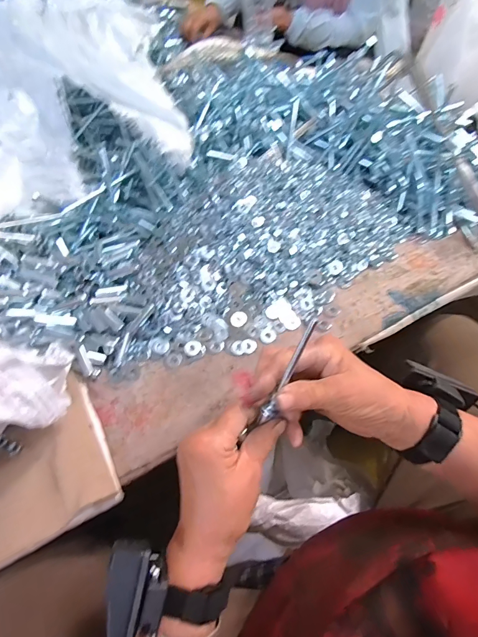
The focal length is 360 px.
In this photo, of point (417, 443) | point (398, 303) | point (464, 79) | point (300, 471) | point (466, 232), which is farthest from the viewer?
point (464, 79)

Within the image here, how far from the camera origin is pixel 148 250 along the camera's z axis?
0.502 meters

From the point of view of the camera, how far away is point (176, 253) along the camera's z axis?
48.3 centimetres

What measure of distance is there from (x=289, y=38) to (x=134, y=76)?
0.611m

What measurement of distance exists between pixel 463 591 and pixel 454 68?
4.342 feet

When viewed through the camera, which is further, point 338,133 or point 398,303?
point 338,133

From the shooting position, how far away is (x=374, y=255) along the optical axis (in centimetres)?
52.1

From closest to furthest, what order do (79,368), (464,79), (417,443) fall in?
(417,443), (79,368), (464,79)

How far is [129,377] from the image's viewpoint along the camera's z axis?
16.60 inches

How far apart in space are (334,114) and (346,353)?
456mm

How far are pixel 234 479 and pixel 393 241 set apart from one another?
429 mm

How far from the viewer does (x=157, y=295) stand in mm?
461

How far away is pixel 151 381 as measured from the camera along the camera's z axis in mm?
420

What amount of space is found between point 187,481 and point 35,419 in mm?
150

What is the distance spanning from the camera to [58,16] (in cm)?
64.5

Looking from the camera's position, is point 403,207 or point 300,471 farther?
point 300,471

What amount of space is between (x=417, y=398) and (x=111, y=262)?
1.347 feet

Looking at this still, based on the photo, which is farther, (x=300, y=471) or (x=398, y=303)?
(x=300, y=471)

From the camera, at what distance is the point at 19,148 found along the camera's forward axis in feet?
1.856

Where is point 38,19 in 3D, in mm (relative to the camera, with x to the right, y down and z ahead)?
(-352, -524, 624)

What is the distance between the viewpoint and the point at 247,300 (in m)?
0.473

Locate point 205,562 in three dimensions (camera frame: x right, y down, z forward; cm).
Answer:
(-2.5, 18.6, 27.3)

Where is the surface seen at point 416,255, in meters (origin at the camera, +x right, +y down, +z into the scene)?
(0.260, -0.093, 0.523)
